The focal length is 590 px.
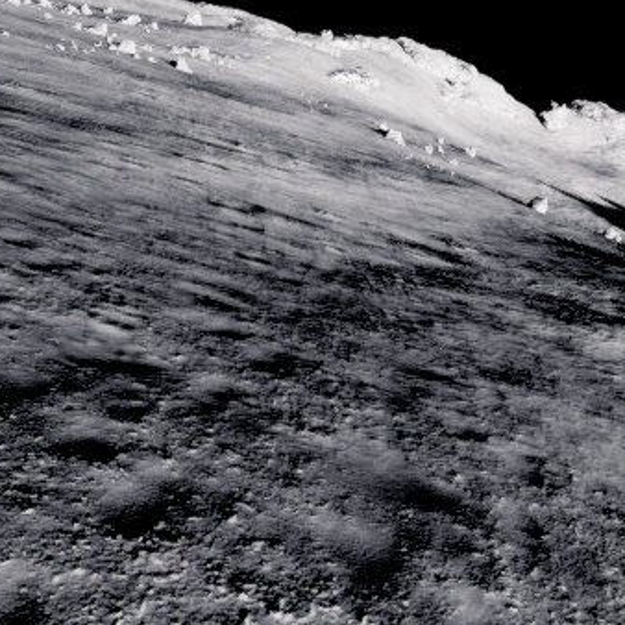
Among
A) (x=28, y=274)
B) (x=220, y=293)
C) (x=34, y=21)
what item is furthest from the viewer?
(x=34, y=21)

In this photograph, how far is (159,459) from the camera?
620 cm

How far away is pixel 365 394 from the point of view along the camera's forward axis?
947cm

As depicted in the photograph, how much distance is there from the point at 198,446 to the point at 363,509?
6.25 ft

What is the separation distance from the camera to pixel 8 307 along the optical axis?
8.07m

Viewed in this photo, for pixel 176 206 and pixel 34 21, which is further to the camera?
pixel 34 21

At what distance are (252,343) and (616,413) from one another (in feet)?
26.9

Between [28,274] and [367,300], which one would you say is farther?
[367,300]

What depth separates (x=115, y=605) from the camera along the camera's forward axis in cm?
446

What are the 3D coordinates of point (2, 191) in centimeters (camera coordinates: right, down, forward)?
(-678, -268, 1258)

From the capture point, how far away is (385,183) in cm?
3489

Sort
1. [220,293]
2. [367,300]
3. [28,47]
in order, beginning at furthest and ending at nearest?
[28,47], [367,300], [220,293]

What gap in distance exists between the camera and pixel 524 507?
794cm

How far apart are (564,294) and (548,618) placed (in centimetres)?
1870

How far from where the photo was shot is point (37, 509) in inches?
197

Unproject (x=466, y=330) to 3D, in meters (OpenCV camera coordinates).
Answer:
(3.81, 0.37, 14.87)

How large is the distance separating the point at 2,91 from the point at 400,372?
71.4ft

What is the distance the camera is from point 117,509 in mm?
5328

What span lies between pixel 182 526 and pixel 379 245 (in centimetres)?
1598

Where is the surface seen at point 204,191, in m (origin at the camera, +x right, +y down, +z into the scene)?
(-3.60, -4.08, 19.26)

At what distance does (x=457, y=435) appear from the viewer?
924cm

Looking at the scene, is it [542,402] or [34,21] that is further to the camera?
[34,21]

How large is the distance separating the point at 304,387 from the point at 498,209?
113 ft
